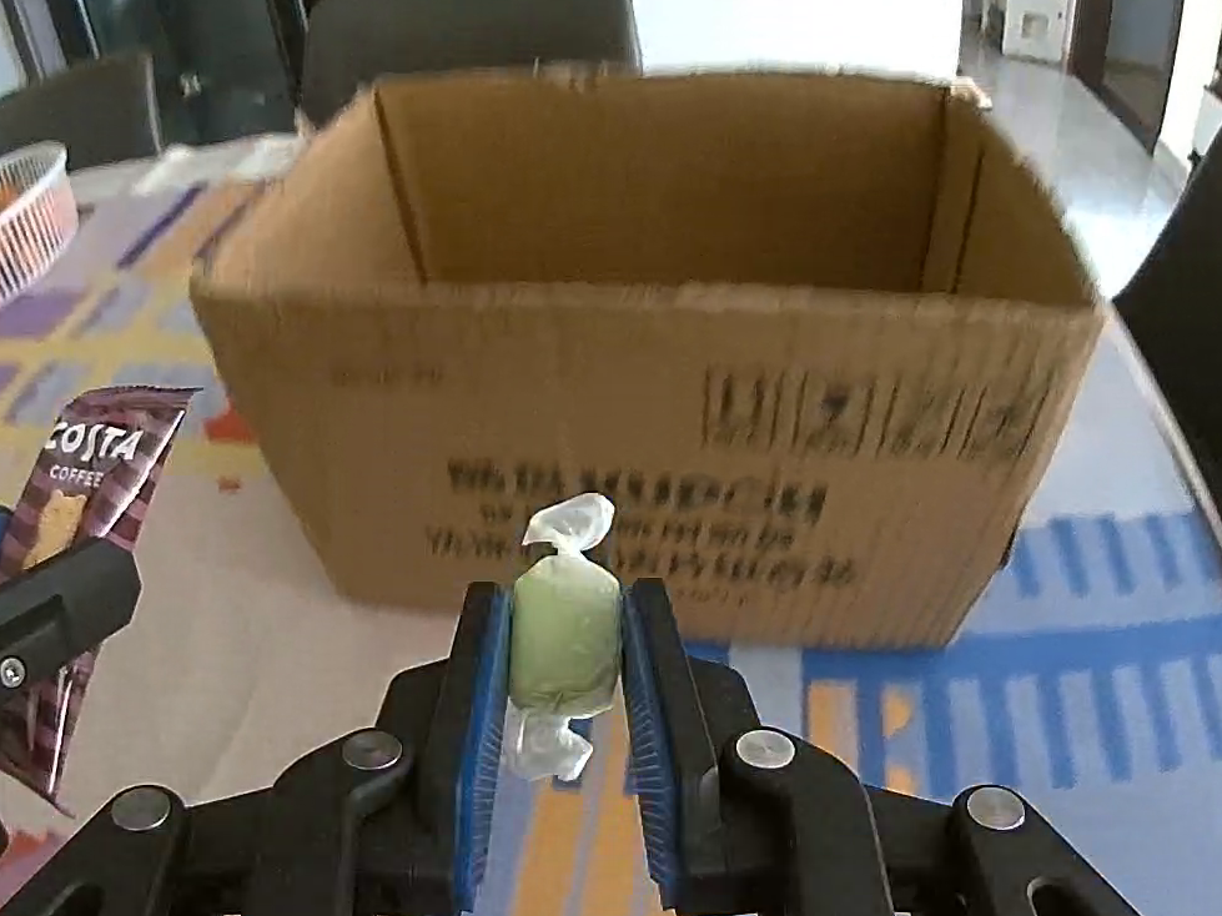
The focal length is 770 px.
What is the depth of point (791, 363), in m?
0.163
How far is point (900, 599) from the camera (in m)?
0.220
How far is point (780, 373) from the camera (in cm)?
16.5
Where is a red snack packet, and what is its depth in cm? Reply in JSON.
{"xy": [105, 452], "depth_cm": 13.8}
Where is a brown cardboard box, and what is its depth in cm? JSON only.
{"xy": [799, 317], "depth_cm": 15.5}
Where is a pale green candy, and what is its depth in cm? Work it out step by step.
Location: (563, 598)
Edges: (561, 713), (570, 551)
Span in the image = √((570 − 561)² + (713 − 551)²) = 162 px
Real span ≈ 2.5 cm
Depth = focal length × real span / span in the image = 770 × 2.5 / 162 = 11.9 cm
